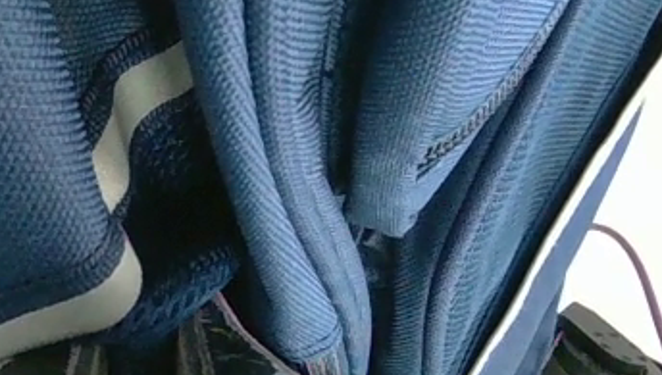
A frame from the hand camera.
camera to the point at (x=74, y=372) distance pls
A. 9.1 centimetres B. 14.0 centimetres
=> A
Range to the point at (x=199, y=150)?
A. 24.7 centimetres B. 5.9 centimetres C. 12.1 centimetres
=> C
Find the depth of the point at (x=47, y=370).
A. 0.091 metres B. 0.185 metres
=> A
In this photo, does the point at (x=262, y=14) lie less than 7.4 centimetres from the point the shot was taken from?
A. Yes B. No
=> B
